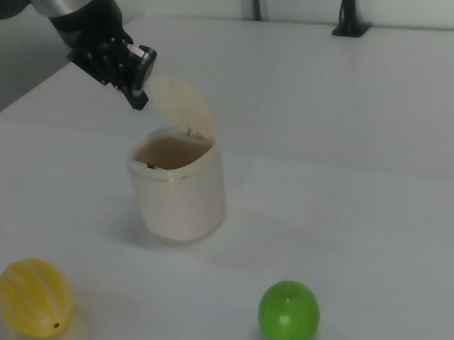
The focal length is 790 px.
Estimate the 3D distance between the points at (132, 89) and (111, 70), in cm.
4.3
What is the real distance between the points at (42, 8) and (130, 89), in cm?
16.0
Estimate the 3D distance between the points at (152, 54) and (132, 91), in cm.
7.9
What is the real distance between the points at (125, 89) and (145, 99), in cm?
2.8
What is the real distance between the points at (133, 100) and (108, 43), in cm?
10.2
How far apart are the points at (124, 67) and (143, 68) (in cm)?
3.7
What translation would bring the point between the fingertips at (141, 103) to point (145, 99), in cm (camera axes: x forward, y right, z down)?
-1.6, 0.7, -0.3
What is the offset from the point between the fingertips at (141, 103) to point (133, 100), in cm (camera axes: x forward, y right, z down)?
-1.9, -0.7, -0.1
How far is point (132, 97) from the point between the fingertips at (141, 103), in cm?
2.7
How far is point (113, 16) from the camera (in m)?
0.89
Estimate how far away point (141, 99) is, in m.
0.99
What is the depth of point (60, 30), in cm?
88.5
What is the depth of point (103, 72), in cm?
95.6
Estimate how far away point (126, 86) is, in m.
0.97
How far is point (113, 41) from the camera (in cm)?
90.4
